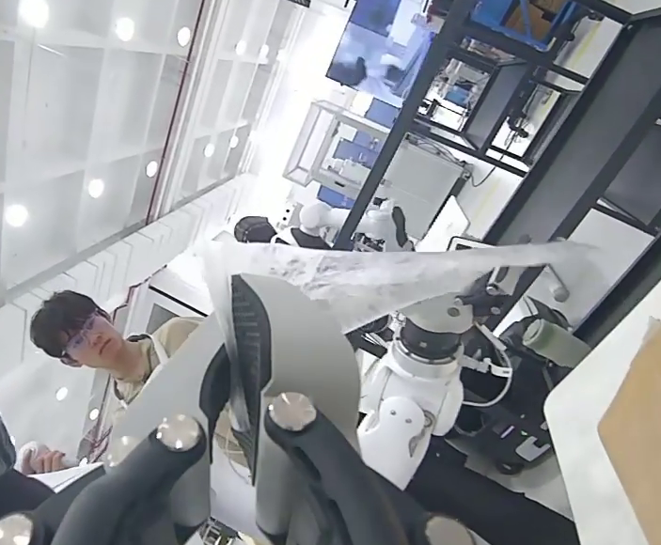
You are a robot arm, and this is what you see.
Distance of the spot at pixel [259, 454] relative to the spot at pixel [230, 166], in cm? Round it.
approx. 644 centimetres
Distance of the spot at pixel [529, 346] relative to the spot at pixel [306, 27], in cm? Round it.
approx. 528 centimetres
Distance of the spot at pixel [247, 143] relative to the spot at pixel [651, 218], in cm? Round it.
approx. 527 centimetres
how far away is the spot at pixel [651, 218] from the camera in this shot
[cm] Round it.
approx. 146 centimetres
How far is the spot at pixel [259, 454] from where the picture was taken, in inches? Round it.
approx. 3 inches
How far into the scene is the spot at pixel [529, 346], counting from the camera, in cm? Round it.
approx. 116 centimetres
